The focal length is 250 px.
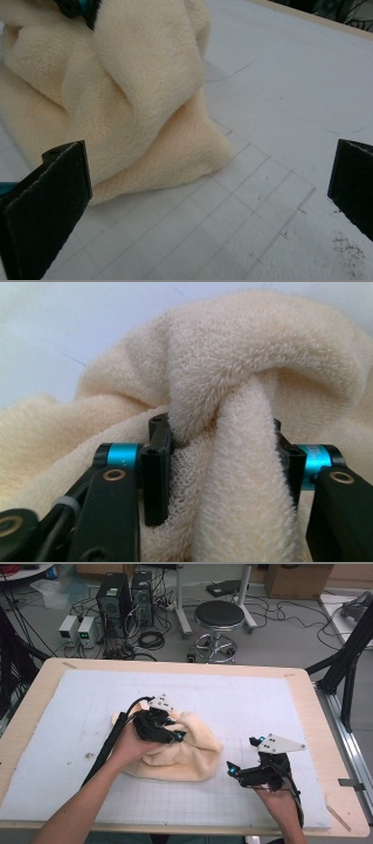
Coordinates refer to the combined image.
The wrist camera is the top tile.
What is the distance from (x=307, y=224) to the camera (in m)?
0.166

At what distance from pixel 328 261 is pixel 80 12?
0.729 ft

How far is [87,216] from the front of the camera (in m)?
0.167

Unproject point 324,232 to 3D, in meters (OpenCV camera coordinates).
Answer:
(0.088, 0.059, 0.163)

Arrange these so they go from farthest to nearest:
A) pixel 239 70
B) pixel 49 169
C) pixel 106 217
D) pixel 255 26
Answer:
pixel 255 26
pixel 239 70
pixel 106 217
pixel 49 169

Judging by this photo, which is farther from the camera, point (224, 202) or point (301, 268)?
point (224, 202)

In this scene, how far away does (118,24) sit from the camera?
0.145 metres

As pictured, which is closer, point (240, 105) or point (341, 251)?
point (341, 251)

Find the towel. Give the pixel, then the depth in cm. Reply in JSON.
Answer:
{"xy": [127, 88], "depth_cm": 14.3}

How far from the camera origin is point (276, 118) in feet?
0.767

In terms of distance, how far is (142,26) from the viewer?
144 mm

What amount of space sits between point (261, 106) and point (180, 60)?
0.404 feet

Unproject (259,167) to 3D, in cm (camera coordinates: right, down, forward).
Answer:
(5.6, 2.1, 19.7)

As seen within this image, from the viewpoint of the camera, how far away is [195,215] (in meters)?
0.169

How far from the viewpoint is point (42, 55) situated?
0.589 feet

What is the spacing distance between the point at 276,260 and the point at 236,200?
4.4cm

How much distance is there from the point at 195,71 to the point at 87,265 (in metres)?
0.132

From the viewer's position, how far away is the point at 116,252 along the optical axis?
152 mm
